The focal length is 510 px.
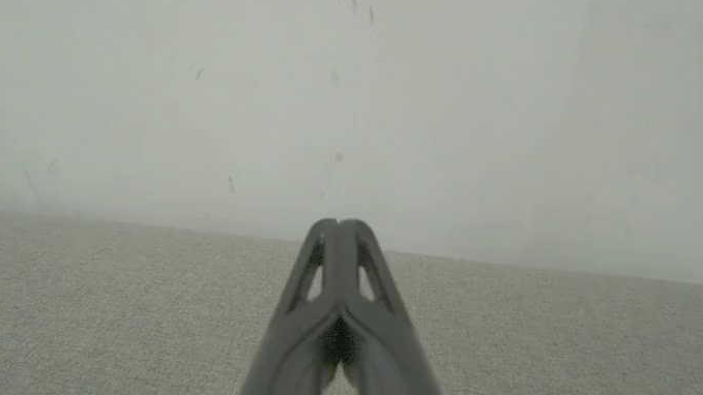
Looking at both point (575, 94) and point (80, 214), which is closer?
point (575, 94)

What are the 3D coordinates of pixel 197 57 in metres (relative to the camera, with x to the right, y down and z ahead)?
(-0.163, -0.147, 0.527)

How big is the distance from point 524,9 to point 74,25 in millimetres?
460

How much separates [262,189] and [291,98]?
0.12 m

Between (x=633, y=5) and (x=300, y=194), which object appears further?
(x=300, y=194)

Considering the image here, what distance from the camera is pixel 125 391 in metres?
0.28

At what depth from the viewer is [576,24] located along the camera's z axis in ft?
1.52

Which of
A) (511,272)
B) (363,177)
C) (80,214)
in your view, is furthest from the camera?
(80,214)

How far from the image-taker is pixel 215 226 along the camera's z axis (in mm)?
621

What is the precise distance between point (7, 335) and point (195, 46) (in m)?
0.32

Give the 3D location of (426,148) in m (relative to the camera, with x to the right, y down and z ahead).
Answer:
(0.077, -0.052, 0.539)

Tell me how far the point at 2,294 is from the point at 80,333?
0.08m

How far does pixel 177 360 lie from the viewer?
305 millimetres

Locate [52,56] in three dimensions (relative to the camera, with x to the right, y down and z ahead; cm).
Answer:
(-33.2, -15.6, 54.8)

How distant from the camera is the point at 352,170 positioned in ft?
1.85

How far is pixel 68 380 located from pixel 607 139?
1.620 ft

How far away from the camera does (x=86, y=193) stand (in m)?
0.63

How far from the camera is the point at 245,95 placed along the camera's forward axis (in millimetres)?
539

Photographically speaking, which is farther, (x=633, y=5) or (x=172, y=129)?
(x=172, y=129)

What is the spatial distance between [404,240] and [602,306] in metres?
0.23

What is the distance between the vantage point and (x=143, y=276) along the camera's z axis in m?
0.39

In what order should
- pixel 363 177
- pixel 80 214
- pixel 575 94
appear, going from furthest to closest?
1. pixel 80 214
2. pixel 363 177
3. pixel 575 94

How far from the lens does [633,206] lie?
21.21 inches
